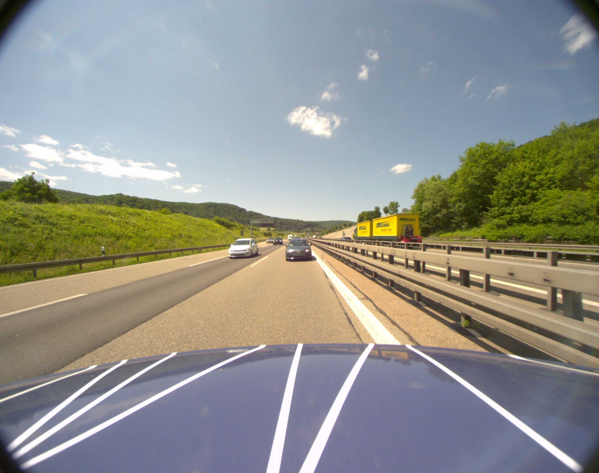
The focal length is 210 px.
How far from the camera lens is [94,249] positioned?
15604 millimetres

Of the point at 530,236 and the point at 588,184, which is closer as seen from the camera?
the point at 588,184

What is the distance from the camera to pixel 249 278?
8711mm

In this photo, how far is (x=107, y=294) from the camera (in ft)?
22.4

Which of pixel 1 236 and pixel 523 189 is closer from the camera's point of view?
pixel 1 236

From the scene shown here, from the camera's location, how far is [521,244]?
851 inches

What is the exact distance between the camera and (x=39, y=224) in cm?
1478

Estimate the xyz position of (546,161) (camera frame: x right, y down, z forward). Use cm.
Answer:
(2620, -822, 2243)

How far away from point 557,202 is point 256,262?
2759cm

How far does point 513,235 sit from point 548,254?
7229mm

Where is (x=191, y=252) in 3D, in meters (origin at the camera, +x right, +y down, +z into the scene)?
(-12.61, 1.51, 24.17)

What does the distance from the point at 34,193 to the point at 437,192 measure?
56.0 metres

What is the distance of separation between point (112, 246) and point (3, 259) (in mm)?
6651

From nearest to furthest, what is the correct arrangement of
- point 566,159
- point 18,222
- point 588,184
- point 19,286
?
point 19,286
point 18,222
point 588,184
point 566,159

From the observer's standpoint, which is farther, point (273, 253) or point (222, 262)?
point (273, 253)

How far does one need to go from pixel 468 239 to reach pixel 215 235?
42234 mm

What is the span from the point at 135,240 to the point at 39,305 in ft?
54.8

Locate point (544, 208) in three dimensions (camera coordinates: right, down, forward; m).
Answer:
(23.44, -2.92, 20.21)

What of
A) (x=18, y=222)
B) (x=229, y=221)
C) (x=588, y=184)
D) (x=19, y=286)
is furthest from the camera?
(x=229, y=221)

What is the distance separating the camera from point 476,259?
556cm

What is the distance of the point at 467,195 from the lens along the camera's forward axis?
100ft

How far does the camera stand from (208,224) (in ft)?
165

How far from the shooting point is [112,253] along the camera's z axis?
16.8 m
